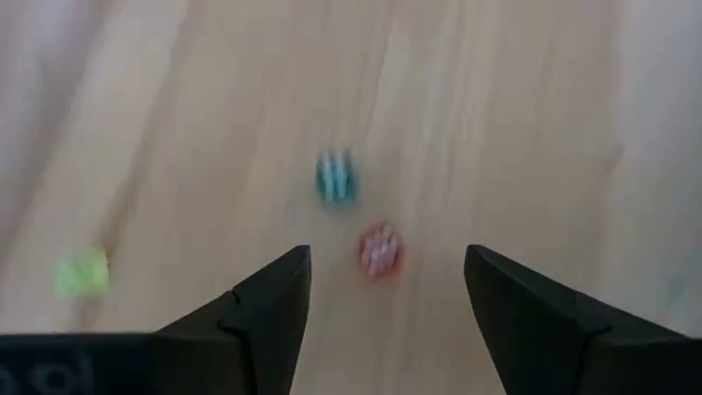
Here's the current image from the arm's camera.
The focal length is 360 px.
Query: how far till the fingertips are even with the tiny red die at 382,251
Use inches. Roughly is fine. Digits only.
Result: 1
